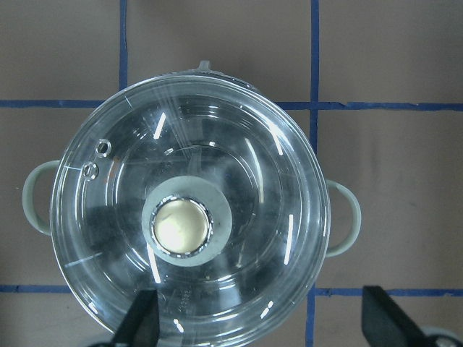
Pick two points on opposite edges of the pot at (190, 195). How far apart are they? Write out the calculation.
Real span ≈ 23.9 cm
Edge pixels: (89, 313), (290, 117)
Span in pixels = sqrt((290 - 89)^2 + (313 - 117)^2) = 281 px
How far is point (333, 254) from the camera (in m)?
0.31
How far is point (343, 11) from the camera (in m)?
0.42
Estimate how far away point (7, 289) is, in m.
0.43
